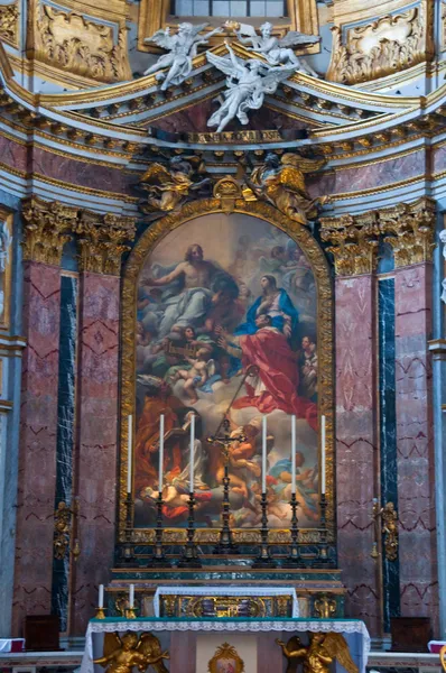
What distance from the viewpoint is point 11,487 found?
22.3m

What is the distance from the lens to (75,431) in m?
23.4

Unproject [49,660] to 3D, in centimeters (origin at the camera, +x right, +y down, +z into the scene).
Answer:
(-256, 479, 2045)

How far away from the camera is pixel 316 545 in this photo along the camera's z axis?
23.1m

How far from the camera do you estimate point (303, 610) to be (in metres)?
21.8

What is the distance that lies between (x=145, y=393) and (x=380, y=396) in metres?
4.09

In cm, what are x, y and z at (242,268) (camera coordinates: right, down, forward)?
(35, -121, 2473)

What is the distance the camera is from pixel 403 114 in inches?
915

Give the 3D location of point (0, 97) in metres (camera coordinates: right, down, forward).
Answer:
(-3.58, -3.85, 22.23)

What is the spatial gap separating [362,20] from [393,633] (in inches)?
429

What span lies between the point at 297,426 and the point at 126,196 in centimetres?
509

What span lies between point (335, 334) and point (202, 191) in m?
3.61

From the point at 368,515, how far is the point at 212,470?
110 inches

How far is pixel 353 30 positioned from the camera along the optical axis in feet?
82.2

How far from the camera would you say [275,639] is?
59.7 feet

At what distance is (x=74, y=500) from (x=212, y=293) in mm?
4481

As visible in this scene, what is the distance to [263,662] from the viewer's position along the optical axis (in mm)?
18047

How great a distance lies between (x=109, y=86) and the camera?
2419 cm
